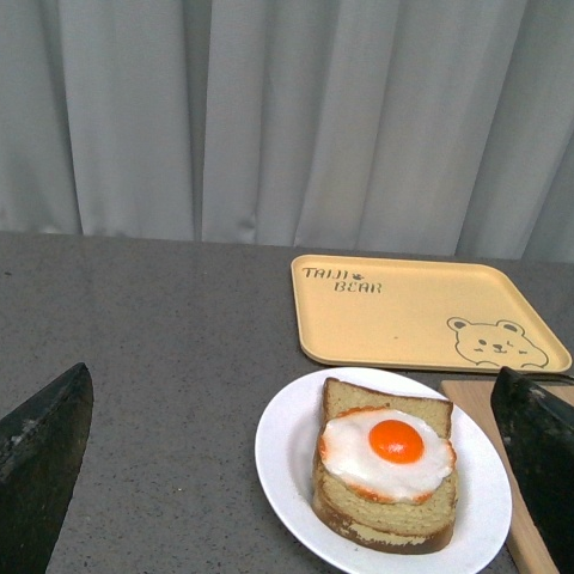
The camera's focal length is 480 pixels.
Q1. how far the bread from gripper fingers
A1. 28 cm

